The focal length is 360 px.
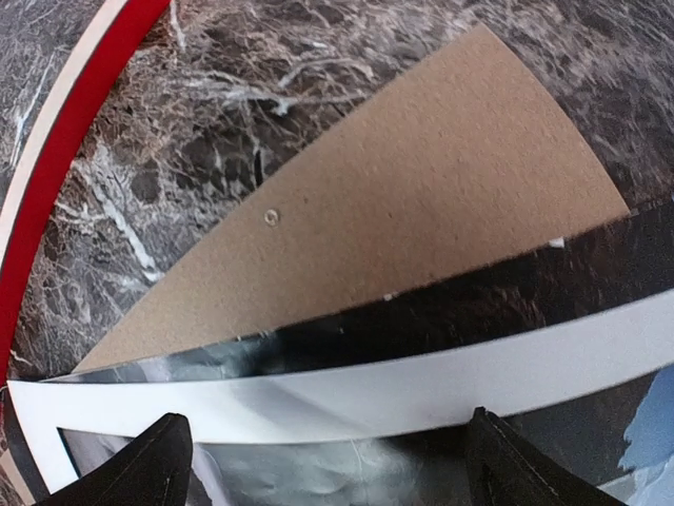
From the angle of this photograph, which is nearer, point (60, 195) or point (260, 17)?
point (260, 17)

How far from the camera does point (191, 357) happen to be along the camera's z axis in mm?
120

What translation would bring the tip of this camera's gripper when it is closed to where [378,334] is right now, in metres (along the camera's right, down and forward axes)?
(0.015, -0.028, 0.010)

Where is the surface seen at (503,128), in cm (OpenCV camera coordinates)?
(5.3, -3.8, 9.5)

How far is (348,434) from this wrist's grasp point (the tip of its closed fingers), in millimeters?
16

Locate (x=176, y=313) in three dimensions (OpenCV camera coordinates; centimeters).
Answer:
(-5.4, 2.2, 12.1)

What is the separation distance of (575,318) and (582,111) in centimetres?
6.6

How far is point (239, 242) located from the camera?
115 millimetres

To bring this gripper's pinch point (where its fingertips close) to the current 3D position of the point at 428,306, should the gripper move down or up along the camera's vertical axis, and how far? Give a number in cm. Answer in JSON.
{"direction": "up", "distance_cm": 3.7}

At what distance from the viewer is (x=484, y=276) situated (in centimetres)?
9.7

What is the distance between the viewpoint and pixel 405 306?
4.02 inches

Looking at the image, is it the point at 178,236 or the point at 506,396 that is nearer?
the point at 506,396

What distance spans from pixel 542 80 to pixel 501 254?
59 millimetres

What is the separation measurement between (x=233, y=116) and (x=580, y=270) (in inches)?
4.87

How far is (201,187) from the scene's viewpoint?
0.394 ft

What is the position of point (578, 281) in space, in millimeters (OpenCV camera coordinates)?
(75, 8, 90)

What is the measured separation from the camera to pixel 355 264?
0.106 meters

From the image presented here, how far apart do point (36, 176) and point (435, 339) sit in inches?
6.84

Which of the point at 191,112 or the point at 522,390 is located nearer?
the point at 522,390

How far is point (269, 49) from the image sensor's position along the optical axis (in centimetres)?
11.3

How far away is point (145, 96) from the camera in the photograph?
4.95 inches

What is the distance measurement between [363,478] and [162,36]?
189 millimetres

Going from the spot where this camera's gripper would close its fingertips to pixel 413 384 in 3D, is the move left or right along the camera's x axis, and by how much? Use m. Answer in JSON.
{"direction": "right", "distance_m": 0.026}

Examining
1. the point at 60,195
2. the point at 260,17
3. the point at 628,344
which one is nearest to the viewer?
the point at 628,344

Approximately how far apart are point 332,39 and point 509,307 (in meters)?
0.103

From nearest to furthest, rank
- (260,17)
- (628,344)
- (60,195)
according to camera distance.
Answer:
1. (628,344)
2. (260,17)
3. (60,195)

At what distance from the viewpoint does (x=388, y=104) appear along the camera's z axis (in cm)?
10.3
